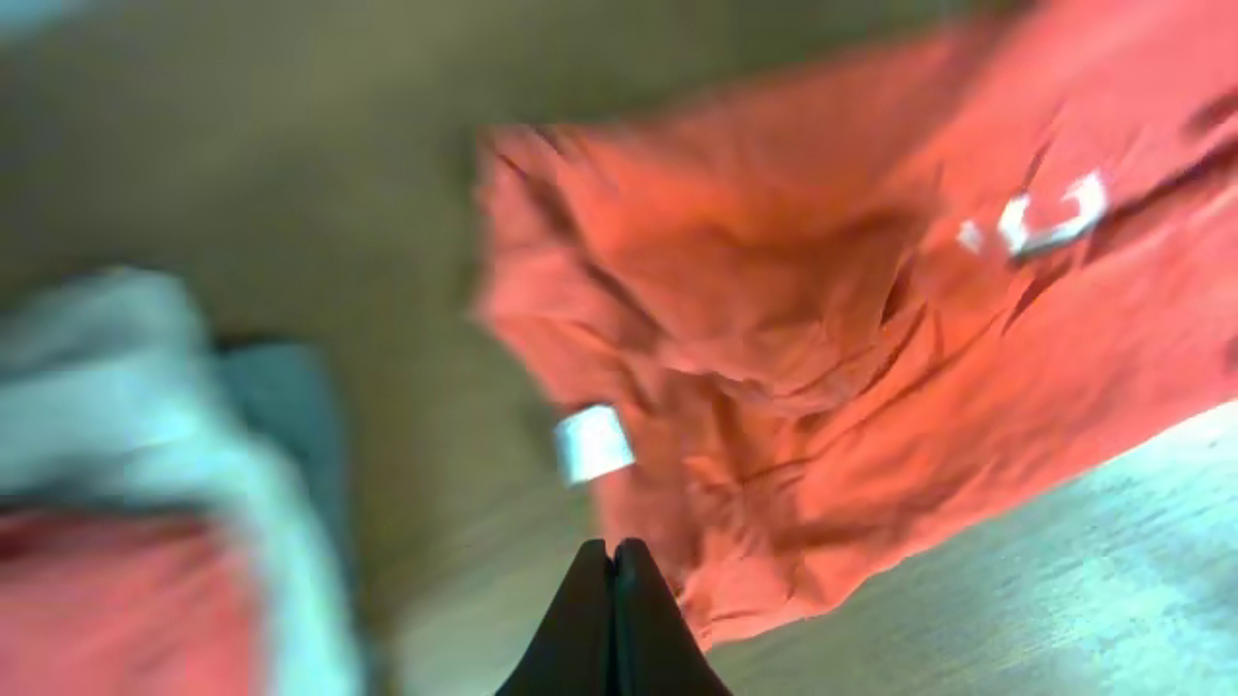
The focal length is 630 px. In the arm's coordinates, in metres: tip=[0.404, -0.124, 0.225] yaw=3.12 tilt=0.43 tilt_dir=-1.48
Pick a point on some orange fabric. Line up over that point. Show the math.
Orange fabric: at (865, 376)
Going straight down, the gripper lands at: (643, 401)
Gap right in the image ≈ 0.101 m
Gap up in the image ≈ 0.017 m
Image right, in the arm's axes = (cos(yaw), sin(yaw)) = (cos(3.12), sin(3.12)) = (-1.000, 0.022)
Image up, in the arm's axes = (-sin(yaw), cos(yaw)) = (-0.022, -1.000)
Move = gap right × image right + gap up × image up = 0.101 × (-1.000, 0.022) + 0.017 × (-0.022, -1.000) = (-0.101, -0.015) m
Goal = tip + move = (0.404, -0.124) + (-0.101, -0.015) = (0.303, -0.139) m
Length of the move = √((-0.101)² + (-0.015)²) = 0.102 m
Lined up already (within 0.02 m)? 0.102 ≥ 0.02, so no
